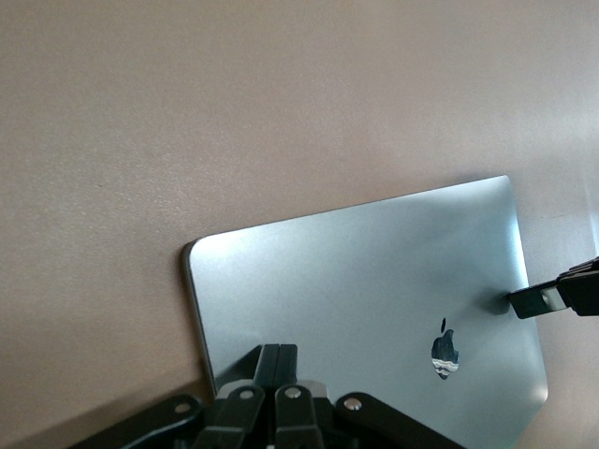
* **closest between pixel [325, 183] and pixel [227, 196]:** Pixel [227, 196].
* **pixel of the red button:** Red button not found.
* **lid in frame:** True.
